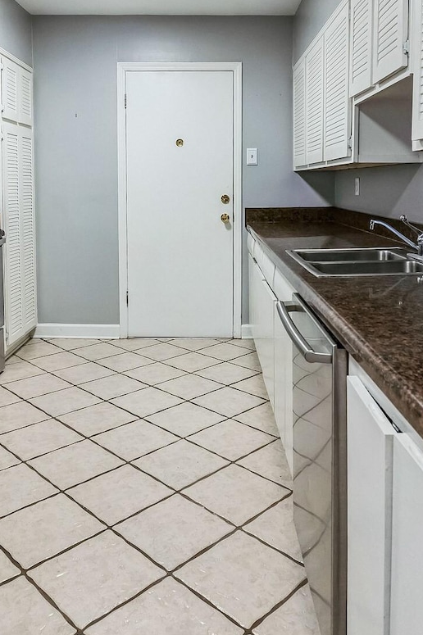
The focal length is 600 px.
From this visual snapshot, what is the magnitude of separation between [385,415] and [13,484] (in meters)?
1.80

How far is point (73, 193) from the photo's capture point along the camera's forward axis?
177 inches

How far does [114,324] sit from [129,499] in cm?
254

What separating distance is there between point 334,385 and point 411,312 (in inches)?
10.7

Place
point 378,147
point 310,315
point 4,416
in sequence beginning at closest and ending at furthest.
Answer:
point 310,315 → point 378,147 → point 4,416

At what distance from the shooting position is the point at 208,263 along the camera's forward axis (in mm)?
4599

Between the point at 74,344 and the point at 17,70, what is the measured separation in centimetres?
194

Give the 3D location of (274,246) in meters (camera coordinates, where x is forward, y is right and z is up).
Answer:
(2.78, 0.29, 0.33)

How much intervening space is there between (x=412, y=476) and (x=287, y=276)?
4.18ft

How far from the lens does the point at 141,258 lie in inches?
181

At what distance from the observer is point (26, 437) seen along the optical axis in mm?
2787

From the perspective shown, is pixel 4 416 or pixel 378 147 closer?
pixel 378 147

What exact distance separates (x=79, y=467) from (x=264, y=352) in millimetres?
1116

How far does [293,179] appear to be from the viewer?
4478 millimetres

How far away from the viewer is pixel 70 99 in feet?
14.4

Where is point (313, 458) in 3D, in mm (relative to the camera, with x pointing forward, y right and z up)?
(1490, 249, -344)

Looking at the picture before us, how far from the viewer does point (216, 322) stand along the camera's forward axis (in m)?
4.66

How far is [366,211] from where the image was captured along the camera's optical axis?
3.51 metres

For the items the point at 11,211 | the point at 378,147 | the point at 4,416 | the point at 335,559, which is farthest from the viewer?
the point at 11,211

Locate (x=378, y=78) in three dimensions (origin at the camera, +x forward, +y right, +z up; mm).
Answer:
(2063, 575, 825)

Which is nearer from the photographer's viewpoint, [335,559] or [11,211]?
[335,559]

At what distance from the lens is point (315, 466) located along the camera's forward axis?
1469mm

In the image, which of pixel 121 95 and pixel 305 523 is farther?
pixel 121 95
